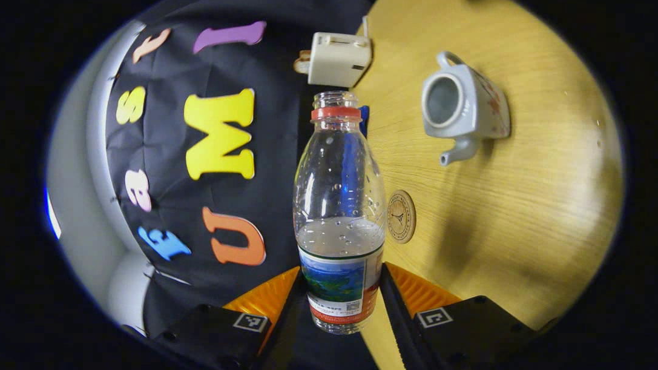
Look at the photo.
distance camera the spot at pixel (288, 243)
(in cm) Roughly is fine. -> It's roughly 64 cm from the lens.
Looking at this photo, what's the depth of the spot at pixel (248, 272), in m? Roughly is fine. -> 0.66 m or so.
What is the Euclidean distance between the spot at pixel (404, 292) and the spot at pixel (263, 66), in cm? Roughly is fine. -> It's about 66 cm.
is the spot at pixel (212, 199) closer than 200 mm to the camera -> no
